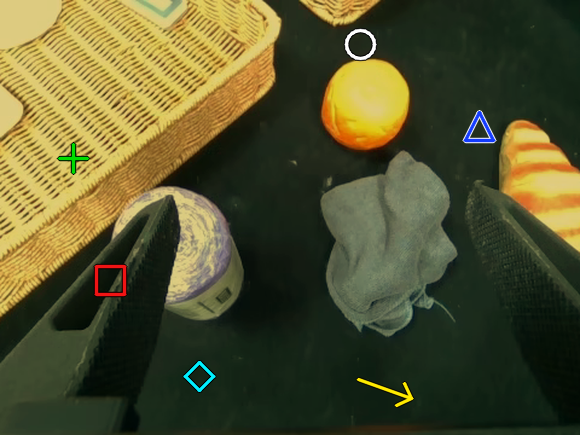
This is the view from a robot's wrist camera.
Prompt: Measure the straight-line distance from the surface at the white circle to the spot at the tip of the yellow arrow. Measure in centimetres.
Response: around 32.7 cm

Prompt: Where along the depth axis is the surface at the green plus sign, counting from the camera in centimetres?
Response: around 32.6 cm

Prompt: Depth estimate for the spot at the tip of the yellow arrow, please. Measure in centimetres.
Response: around 28.7 cm

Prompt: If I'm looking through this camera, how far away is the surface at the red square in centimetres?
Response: around 8.6 cm

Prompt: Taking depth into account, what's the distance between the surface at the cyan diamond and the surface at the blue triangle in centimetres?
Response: around 33.2 cm

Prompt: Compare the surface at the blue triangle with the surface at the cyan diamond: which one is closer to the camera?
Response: the surface at the cyan diamond

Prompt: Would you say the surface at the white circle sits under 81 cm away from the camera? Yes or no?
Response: yes

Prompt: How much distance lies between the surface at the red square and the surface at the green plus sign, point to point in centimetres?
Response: around 28.6 cm

